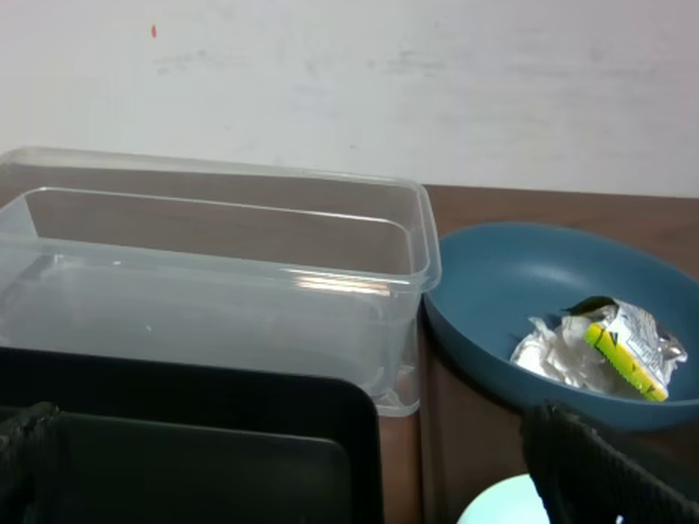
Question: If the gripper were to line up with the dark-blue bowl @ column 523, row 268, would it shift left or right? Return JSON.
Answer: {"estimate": "right"}

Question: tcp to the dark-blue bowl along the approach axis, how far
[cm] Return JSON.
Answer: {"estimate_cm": 29.9}

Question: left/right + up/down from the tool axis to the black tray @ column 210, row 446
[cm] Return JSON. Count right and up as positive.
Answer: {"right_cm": -4.7, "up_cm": -15.1}

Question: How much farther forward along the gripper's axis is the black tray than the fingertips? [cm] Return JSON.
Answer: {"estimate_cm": 13.3}

